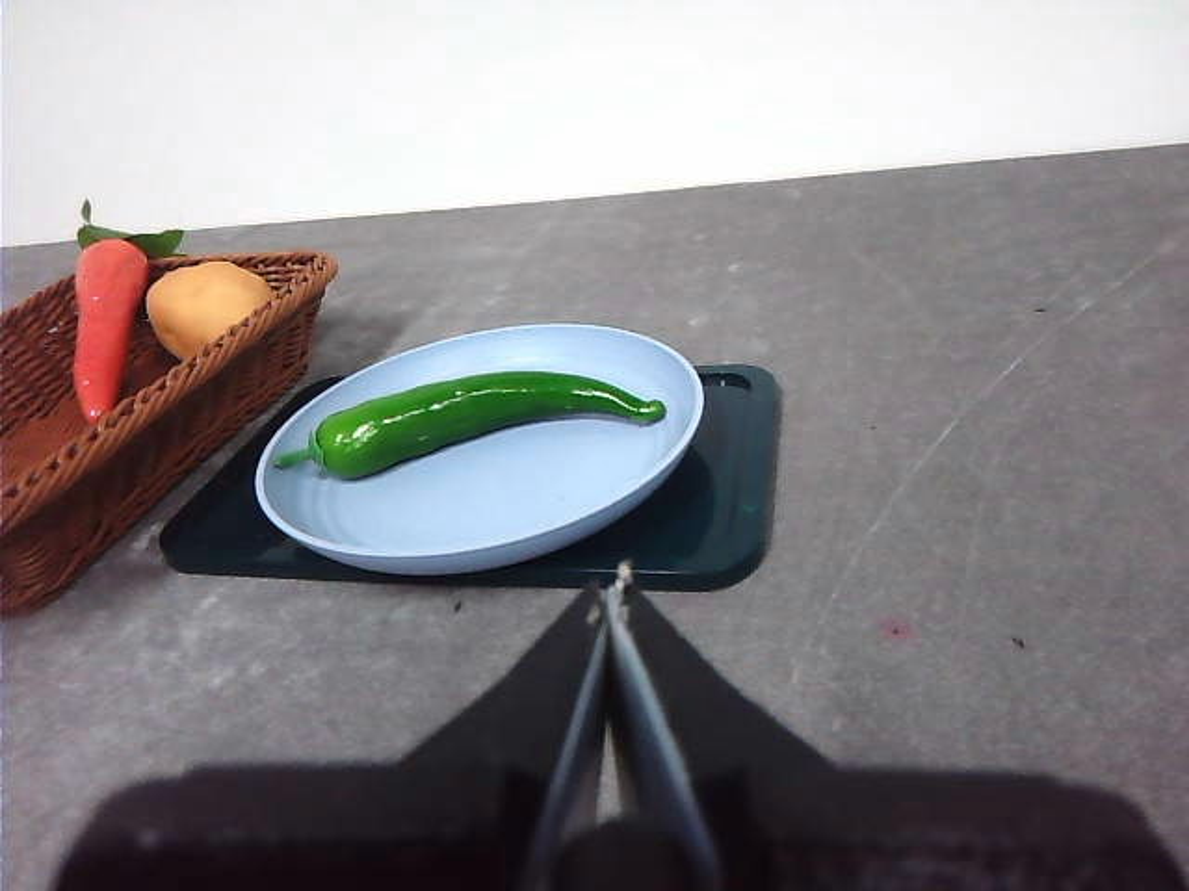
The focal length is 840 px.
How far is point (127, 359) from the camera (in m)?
0.48
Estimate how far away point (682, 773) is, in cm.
7.8
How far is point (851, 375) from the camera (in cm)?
41.5
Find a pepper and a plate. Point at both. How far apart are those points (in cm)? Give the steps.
Pepper: pixel (470, 418), depth ≈ 39.6 cm
Plate: pixel (504, 511), depth ≈ 35.6 cm
Gap across the image ≈ 4.6 cm
Depth gap = 39.6 - 35.6 = 4.0 cm
Total distance = √(gap across the image² + depth gap²) = √(4.6² + 4.0²) = 6.1 cm
